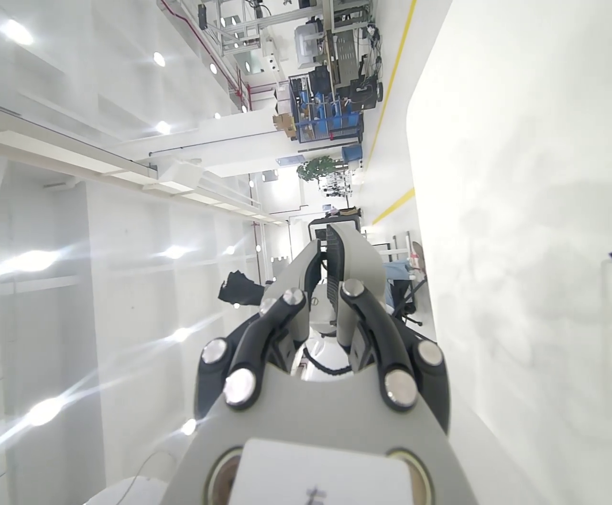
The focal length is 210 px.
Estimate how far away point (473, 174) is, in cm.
27.9
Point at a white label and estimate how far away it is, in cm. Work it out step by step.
Position in the image: (275, 472)
Opposite edges: (237, 472), (409, 472)
Size in the image = 409 - 237 = 172 px
Actual size ≈ 3.7 cm
Distance from the camera = focal length * actual size / size in the image = 210 * 3.7 / 172 = 4.5 cm
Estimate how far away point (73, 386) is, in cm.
309.3
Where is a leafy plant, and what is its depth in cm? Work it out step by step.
Position in the image: (315, 169)
Opposite edges: (299, 176), (334, 160)
Size in the image = sqrt((334 - 299)^2 + (176 - 160)^2) = 38 px
Actual size ≈ 109.9 cm
Distance from the camera = focal length * actual size / size in the image = 210 * 109.9 / 38 = 607.3 cm
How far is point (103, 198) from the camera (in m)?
4.005
